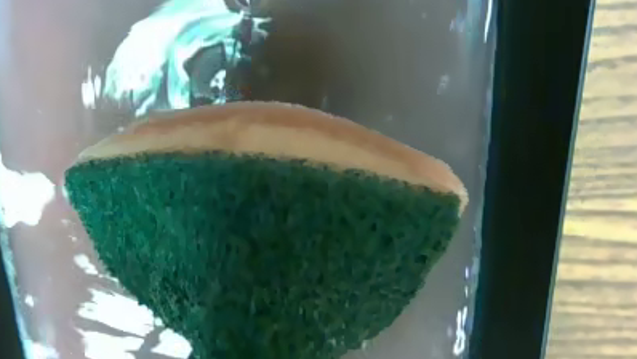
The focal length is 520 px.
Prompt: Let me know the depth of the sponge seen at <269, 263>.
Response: 0.066m

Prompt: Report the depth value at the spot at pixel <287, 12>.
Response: 0.162m

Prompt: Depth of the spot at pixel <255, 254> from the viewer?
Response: 0.066m

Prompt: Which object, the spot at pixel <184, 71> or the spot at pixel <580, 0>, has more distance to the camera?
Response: the spot at pixel <184, 71>

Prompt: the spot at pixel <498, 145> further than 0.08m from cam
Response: yes

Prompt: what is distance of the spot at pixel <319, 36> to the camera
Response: 0.166m

